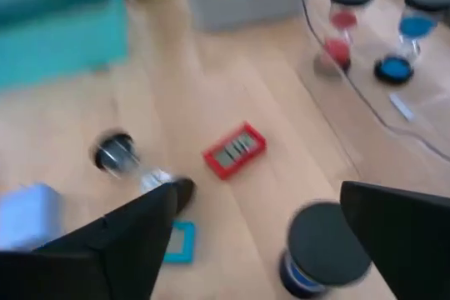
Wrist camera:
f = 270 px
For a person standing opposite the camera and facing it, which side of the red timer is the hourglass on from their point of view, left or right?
Left.
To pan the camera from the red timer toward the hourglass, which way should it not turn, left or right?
Left.
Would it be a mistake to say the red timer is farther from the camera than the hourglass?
No.
